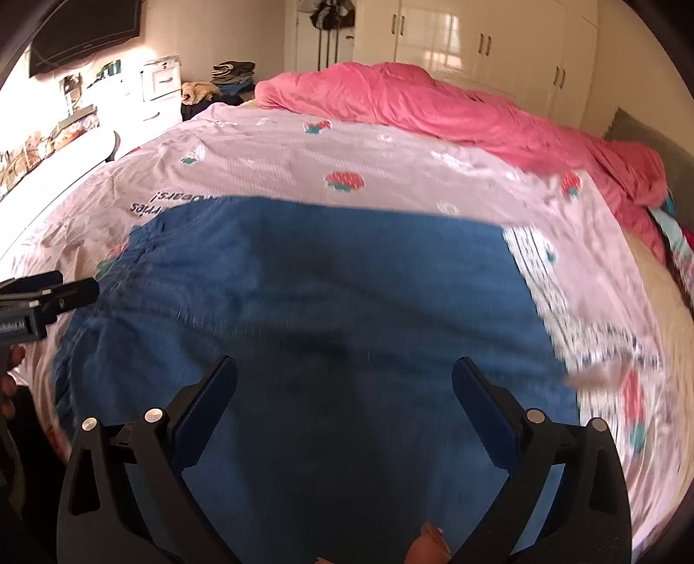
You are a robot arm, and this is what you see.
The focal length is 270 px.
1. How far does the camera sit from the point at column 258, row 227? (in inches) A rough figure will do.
approx. 9 inches
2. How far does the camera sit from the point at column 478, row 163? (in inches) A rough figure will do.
approx. 18 inches
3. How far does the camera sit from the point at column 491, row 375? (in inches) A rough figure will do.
approx. 7 inches
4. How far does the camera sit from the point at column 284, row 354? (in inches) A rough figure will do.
approx. 6 inches
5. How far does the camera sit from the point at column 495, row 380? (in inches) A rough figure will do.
approx. 6 inches
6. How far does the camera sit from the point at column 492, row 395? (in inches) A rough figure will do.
approx. 3 inches
